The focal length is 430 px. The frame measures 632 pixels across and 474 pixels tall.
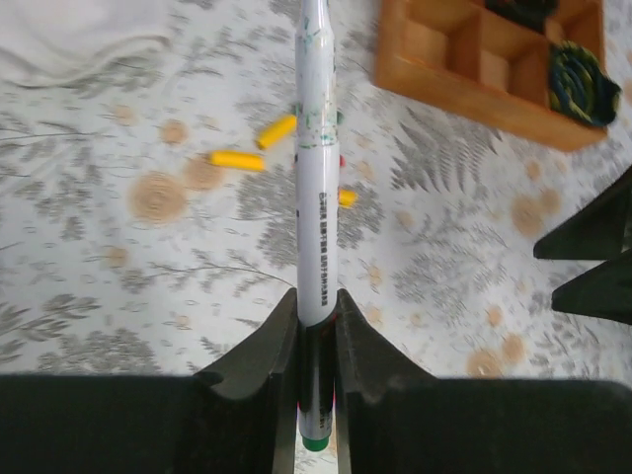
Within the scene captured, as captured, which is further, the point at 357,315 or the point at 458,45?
the point at 458,45

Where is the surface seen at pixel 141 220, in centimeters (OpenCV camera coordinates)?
(-12.8, -1.2, 31.5)

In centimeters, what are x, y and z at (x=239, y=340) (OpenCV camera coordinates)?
(-5.8, 7.9, 32.4)

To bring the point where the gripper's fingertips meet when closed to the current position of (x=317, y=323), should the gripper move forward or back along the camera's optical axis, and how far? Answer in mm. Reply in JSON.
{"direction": "back", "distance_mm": 40}

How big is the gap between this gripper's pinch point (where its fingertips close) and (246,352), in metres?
0.06

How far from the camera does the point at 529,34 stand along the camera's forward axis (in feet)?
1.42

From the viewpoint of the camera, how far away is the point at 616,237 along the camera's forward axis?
0.28 metres

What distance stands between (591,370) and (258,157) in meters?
0.41

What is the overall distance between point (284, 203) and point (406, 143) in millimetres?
140

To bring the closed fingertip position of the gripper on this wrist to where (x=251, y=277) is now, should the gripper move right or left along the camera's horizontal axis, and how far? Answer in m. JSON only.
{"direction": "left", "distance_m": 0.051}

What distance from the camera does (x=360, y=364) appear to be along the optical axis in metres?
0.08

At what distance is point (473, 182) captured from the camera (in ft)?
1.42

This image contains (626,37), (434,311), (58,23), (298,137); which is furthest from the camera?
(626,37)

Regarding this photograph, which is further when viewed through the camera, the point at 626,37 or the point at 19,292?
the point at 626,37

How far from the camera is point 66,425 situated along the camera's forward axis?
1.26 inches

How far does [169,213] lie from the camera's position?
1.060ft

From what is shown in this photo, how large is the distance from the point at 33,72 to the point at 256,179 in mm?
168

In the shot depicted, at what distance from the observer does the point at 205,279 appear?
0.32 meters

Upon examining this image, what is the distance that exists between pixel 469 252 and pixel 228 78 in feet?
0.90

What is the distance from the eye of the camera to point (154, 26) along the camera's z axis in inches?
11.73

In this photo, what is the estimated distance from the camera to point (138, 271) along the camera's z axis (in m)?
0.31

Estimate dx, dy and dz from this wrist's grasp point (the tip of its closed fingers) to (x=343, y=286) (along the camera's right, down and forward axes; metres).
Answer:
(0.023, 0.022, 0.212)

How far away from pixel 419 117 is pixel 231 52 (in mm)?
188

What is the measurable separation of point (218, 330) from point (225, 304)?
20 millimetres

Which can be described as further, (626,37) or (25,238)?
(626,37)

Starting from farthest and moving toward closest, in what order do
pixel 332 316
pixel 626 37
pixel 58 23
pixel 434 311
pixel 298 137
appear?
pixel 626 37 > pixel 434 311 > pixel 58 23 > pixel 332 316 > pixel 298 137

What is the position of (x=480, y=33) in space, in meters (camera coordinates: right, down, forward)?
(0.160, -0.198, 0.409)
